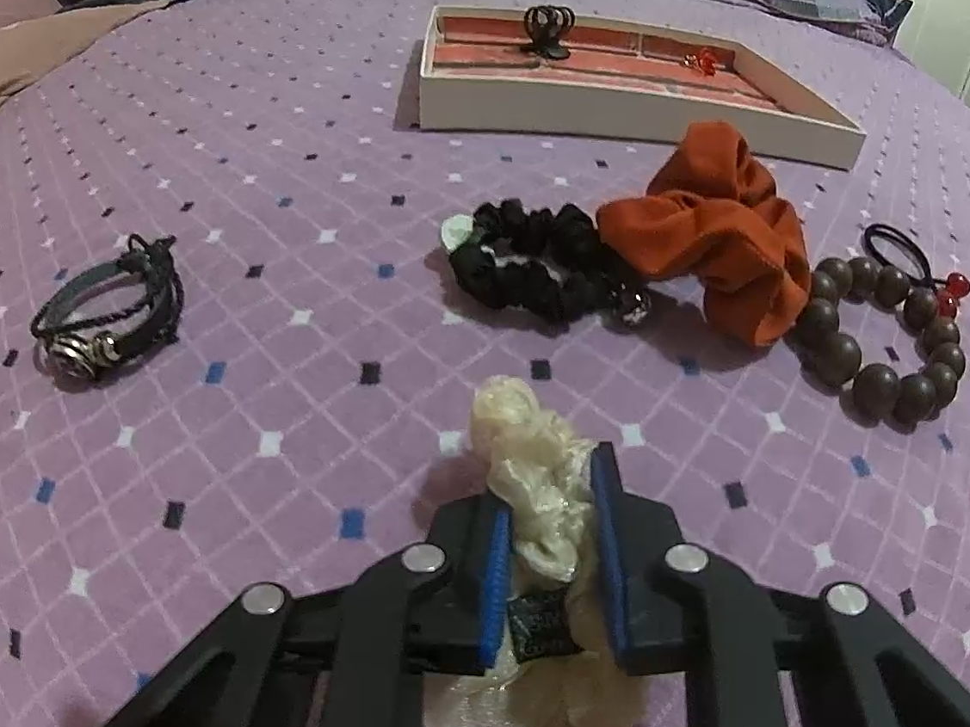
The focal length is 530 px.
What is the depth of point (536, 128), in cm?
31.4
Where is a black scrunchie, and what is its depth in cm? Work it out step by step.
Pixel: (600, 280)
Edge pixels: (449, 255), (633, 270)
Size in the image = sqrt((633 - 449)^2 + (270 - 255)^2) = 185 px
True size ≈ 6.7 cm
Depth = focal length * true size / size in the image = 530 * 6.7 / 185 = 19.2 cm
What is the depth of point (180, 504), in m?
0.11
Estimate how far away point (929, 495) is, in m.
0.15
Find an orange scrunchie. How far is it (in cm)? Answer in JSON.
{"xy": [710, 218], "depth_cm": 17.5}
